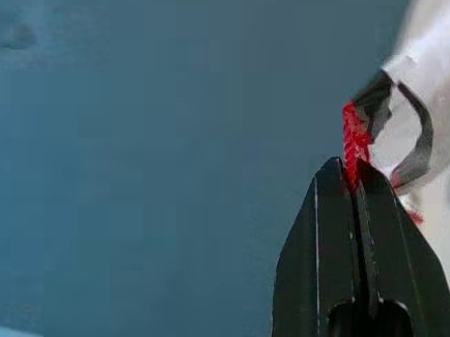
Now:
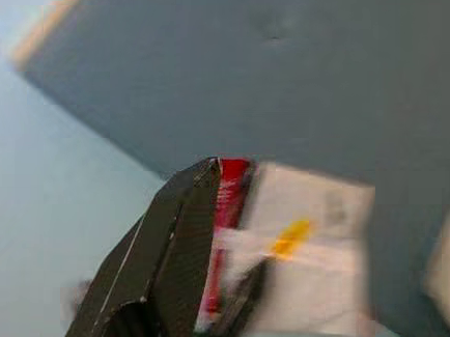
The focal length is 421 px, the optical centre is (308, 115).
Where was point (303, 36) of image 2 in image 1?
[49, 26]
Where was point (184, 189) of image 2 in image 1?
on the gripper
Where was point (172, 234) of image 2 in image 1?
on the gripper
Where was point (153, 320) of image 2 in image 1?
on the gripper
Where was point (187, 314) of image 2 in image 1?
on the gripper
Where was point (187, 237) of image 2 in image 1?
on the gripper
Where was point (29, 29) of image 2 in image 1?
out of view
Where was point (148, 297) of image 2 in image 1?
on the gripper
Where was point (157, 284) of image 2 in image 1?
on the gripper
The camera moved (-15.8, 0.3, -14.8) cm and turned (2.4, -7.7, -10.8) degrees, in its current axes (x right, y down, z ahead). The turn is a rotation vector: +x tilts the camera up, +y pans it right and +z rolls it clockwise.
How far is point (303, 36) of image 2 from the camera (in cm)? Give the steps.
In image 1: (49, 26)
Lens distortion: small
With the camera's turn undone = (49, 26) rotated by (-2.4, 7.7, 10.8) degrees = (141, 11)
Shift in x = 141 - 303 = -162 px
Pixels from centre = 141 - 308 = -167 px
Depth = (focal length * move right - pixels from centre * move ahead) / shift = (421 * (-15.8) - (-167) * (-14.8)) / (-162) = (-6651.8 - 2471.6) / (-162) = -9123.4 / (-162) = 56.3 cm
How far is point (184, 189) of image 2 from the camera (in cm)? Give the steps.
In image 1: it moves with the camera, so can't triangulate
Depth by eye ~ 9.0 cm
